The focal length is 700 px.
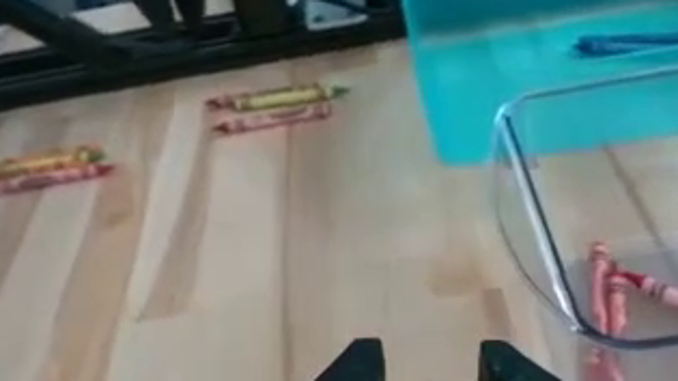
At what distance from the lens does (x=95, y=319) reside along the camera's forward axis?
0.414 m

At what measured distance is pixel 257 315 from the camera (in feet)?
1.287

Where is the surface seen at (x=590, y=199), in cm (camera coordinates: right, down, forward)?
(15.2, 0.5, 41.4)

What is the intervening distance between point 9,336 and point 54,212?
0.115 metres

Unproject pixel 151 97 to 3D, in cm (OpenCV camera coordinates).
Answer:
(-15.7, -7.7, 61.0)

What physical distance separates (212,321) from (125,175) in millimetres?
178

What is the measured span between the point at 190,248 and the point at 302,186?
0.085 m

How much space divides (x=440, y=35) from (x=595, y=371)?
35.0cm

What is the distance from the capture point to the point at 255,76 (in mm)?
608

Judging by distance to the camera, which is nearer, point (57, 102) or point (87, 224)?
point (87, 224)

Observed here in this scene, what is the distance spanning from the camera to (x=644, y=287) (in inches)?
13.63

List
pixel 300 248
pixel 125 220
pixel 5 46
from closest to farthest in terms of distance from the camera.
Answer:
pixel 300 248 < pixel 125 220 < pixel 5 46

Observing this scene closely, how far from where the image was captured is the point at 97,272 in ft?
1.466

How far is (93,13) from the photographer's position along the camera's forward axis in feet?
2.523

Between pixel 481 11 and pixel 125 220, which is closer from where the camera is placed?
pixel 125 220

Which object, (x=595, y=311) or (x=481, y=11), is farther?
(x=481, y=11)

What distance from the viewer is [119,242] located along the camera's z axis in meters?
0.466

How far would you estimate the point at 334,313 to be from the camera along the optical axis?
1.251ft

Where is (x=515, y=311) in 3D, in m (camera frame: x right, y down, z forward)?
(0.093, 0.063, 0.359)

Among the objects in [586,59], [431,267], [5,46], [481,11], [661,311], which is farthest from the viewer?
[5,46]

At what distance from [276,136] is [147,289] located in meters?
0.160

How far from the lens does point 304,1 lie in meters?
0.630

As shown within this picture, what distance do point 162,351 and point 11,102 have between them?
358 mm
